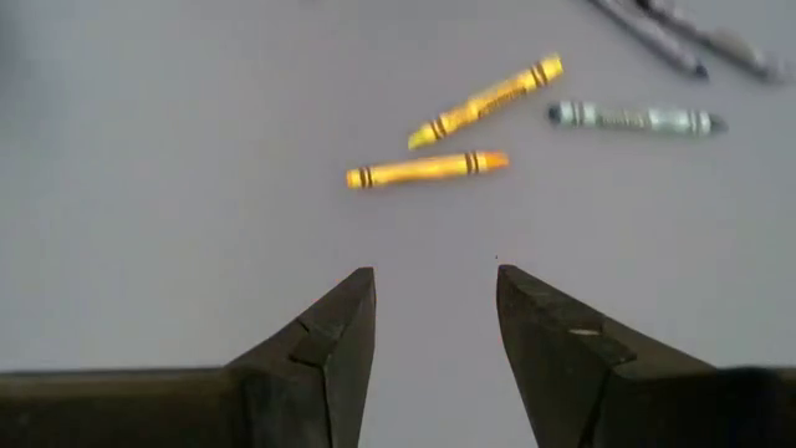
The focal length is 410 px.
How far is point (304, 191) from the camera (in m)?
0.24
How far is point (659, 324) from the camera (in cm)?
23.5
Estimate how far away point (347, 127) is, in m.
0.24
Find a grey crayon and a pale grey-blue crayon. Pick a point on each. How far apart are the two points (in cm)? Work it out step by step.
Grey crayon: pixel (648, 31), depth ≈ 21.4 cm
Pale grey-blue crayon: pixel (684, 122), depth ≈ 21.8 cm
Difference across the image ≈ 5.2 cm
Depth difference = 21.8 − 21.4 = 0.4 cm
Distance = √(difference across the image² + depth difference²) = √(5.2² + 0.4²) = 5.2 cm
